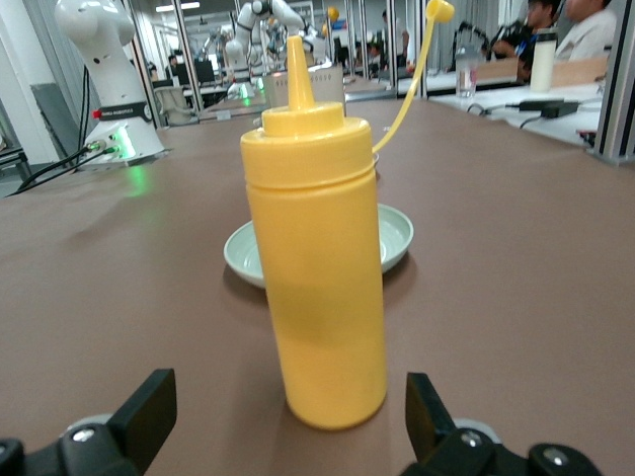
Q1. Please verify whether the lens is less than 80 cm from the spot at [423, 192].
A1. yep

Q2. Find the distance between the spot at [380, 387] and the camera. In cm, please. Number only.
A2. 22.6

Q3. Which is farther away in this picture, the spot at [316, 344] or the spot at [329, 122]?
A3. spot at [316, 344]

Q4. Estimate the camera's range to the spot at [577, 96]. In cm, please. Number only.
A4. 127.2

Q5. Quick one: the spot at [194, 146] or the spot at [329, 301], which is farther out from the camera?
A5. spot at [194, 146]

